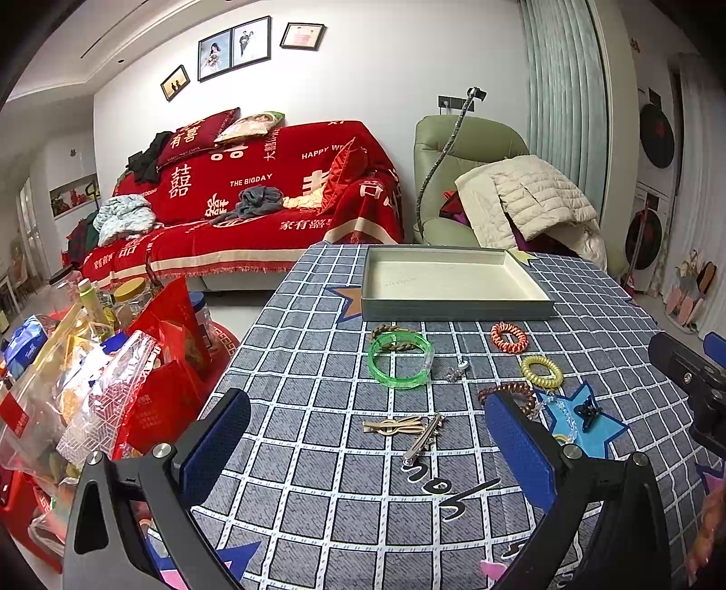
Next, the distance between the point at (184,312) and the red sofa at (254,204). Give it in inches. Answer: About 41 in apart.
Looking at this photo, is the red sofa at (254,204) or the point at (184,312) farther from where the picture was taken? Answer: The red sofa at (254,204) lies farther out.
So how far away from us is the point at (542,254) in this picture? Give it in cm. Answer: It's roughly 59 cm from the lens.
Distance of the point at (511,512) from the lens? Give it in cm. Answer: Roughly 15 cm.
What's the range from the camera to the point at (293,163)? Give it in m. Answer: The depth is 1.52 m.
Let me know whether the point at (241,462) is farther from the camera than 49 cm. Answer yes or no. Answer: no
